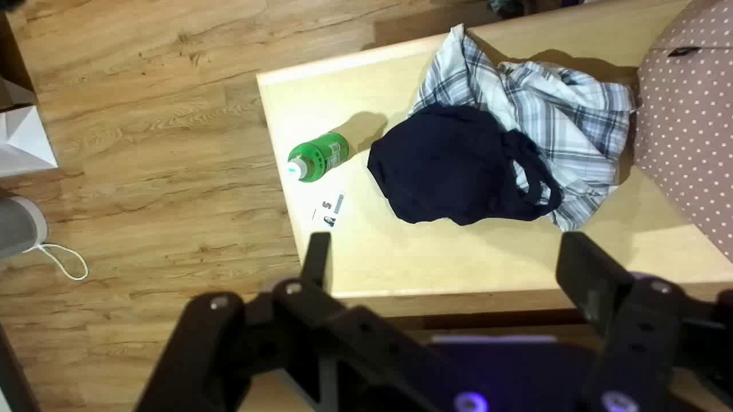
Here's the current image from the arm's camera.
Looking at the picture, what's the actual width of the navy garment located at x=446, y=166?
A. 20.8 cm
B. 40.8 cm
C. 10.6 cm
A
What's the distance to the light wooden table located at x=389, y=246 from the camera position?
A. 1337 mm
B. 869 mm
B
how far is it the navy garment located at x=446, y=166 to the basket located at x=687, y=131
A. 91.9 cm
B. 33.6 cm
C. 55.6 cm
B
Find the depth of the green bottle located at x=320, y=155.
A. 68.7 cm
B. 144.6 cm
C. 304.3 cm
A
